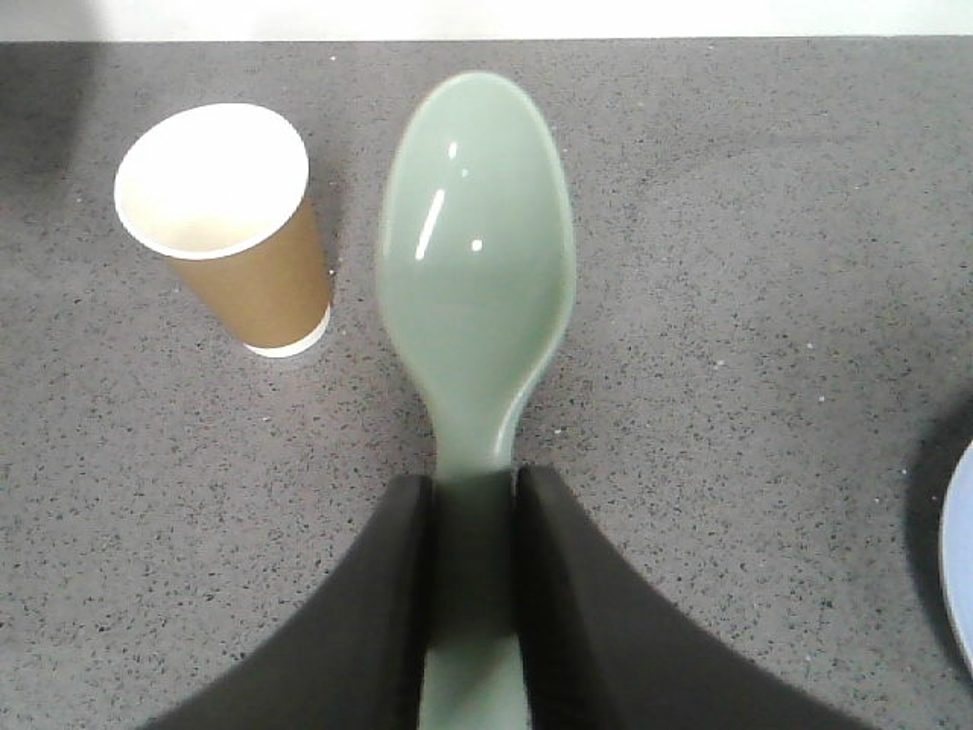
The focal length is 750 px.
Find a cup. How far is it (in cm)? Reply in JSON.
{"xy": [210, 186], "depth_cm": 39.0}
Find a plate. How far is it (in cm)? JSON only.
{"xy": [958, 508], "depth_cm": 36.9}
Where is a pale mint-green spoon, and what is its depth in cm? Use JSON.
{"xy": [478, 239], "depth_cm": 15.8}
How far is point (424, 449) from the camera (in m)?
0.42
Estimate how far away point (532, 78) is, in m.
0.56
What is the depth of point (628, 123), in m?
0.53
